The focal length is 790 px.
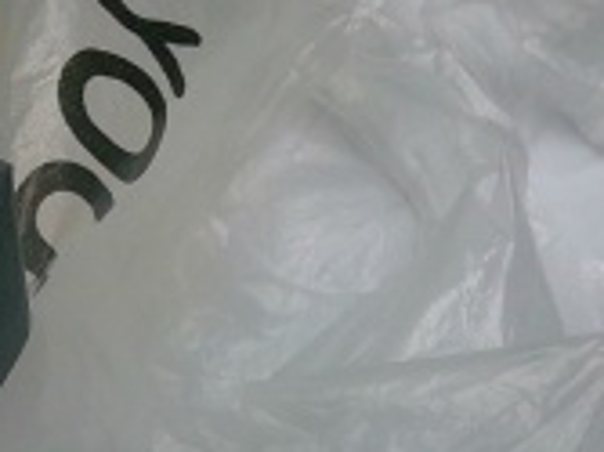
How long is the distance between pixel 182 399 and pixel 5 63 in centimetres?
9.8

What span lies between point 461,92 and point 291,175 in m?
0.069

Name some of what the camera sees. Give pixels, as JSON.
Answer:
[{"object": "crumpled clear plastic bag", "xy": [283, 211]}]

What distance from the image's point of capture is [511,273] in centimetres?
22.5

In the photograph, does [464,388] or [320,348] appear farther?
[320,348]

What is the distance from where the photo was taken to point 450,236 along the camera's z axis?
0.779 feet

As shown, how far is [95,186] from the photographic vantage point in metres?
0.144

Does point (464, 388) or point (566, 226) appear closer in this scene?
point (464, 388)

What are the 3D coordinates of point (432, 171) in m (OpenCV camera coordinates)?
(0.047, -0.020, 0.290)

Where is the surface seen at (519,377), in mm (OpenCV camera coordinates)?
(52, 37, 190)

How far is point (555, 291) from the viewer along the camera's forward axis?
0.940 ft

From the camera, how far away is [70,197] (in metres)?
0.138

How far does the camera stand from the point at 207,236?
0.274 metres

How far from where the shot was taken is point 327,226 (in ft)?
0.949

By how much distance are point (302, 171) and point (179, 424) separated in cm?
13.2

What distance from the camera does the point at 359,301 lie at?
0.877 ft

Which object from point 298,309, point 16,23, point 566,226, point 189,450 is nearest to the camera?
point 16,23

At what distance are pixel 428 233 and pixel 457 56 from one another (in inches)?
3.35
